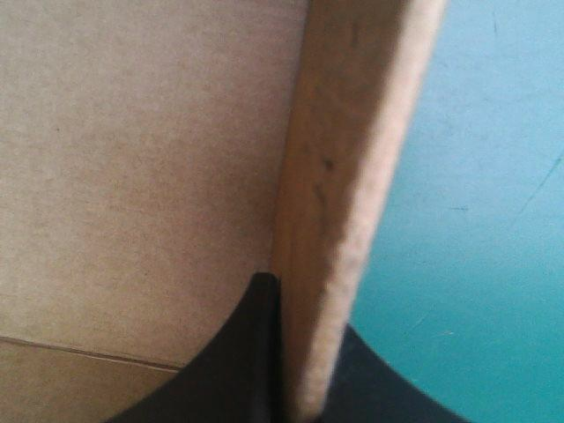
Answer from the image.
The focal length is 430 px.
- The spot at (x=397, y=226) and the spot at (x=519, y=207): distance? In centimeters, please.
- Roughly 5 cm.
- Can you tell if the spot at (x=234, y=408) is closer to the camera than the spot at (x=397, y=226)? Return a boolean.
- True
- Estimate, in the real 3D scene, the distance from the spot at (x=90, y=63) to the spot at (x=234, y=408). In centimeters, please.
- Roughly 13 cm.
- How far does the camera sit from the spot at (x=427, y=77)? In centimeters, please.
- Roughly 15 cm.
